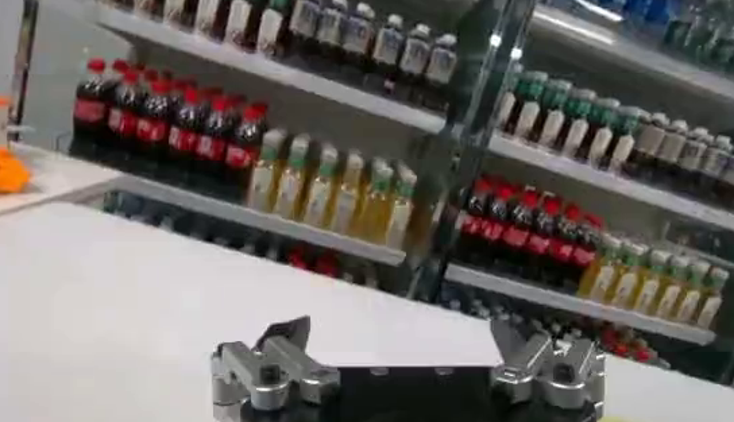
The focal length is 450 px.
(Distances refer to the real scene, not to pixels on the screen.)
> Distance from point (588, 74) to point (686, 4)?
0.29m
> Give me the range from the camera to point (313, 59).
1.10m
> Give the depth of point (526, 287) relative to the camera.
1.18m
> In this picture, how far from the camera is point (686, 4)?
1.22m
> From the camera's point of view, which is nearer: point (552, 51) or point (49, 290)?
point (49, 290)
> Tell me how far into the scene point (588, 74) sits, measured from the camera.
1.33m
